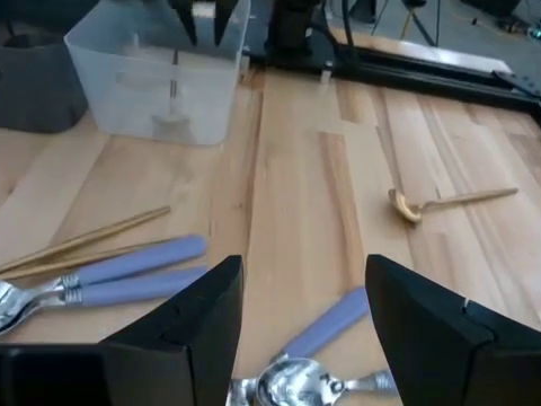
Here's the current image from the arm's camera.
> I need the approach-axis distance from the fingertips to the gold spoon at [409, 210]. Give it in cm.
20.7 centimetres along the approach axis.
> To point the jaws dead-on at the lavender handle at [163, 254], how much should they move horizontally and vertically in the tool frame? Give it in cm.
Go 9.0 centimetres to the left and 6.7 centimetres down.
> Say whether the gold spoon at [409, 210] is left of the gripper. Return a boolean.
false
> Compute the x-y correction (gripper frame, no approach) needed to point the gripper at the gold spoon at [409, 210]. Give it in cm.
To center the gold spoon at [409, 210] on the tool axis, the gripper moves 10.8 centimetres to the right and 6.3 centimetres down.
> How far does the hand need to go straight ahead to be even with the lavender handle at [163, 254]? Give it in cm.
Roughly 13.2 centimetres ahead of the tips.
